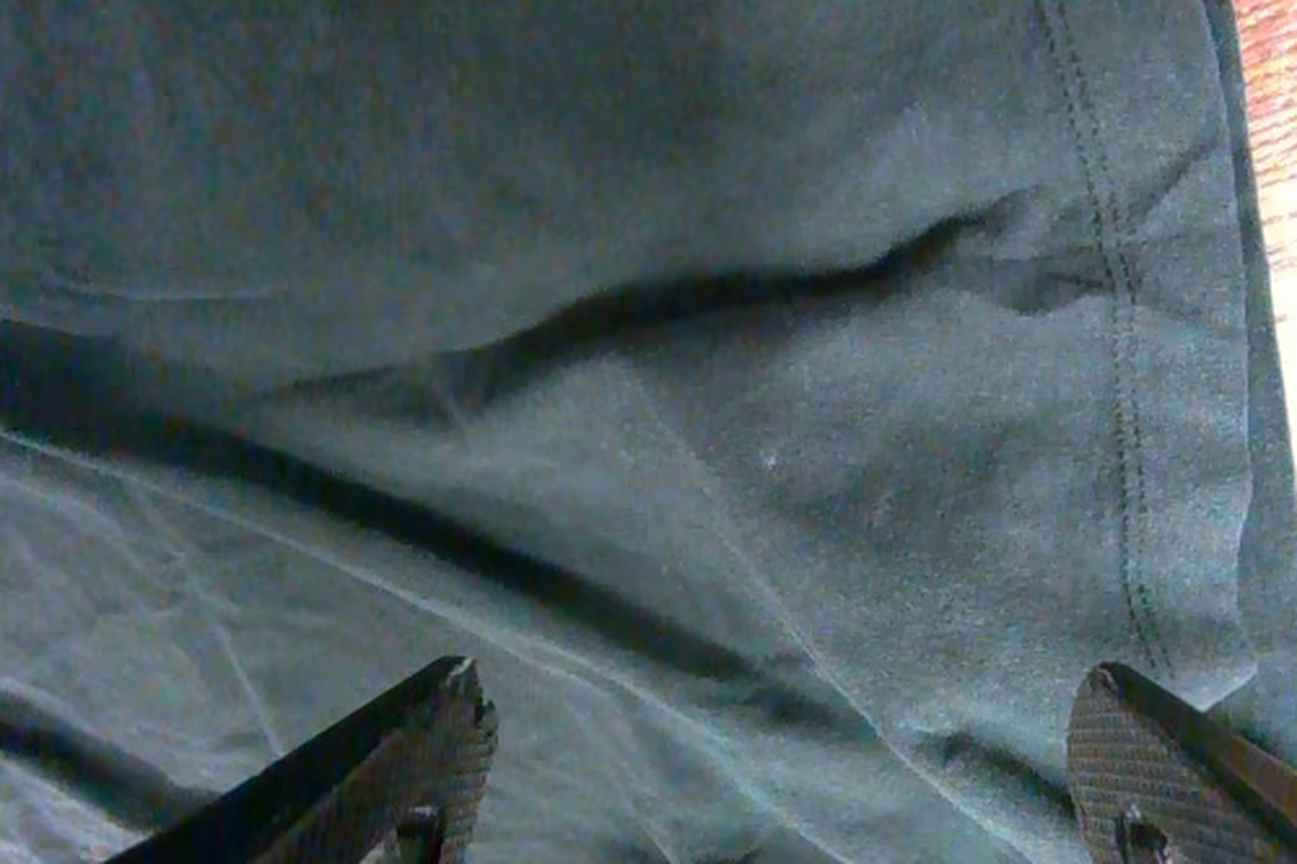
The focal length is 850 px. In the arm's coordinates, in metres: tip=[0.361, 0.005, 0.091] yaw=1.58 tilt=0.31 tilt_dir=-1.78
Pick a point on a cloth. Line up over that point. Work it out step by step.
Cloth: at (616, 302)
Going straight down, the gripper lands at: (912, 410)
Offset right in the image ≈ -0.070 m
Offset up in the image ≈ 0.017 m
Image right, in the arm's axes = (cos(yaw), sin(yaw)) = (cos(1.58), sin(1.58)) = (-0.009, 1.000)
Image up, in the arm's axes = (-sin(yaw), cos(yaw)) = (-1.000, -0.009)
Move = offset right · image right + offset up · image up = -0.070 · (-0.009, 1.000) + 0.017 · (-1.000, -0.009) = (-0.016, -0.070) m
Target = tip + move = (0.361, 0.005) + (-0.016, -0.070) = (0.345, -0.065) m
Distance to move = √((-0.016)² + (-0.070)²) = 0.072 m
Lined up before moving (within 0.02 m)? 0.072 ≥ 0.02, so no
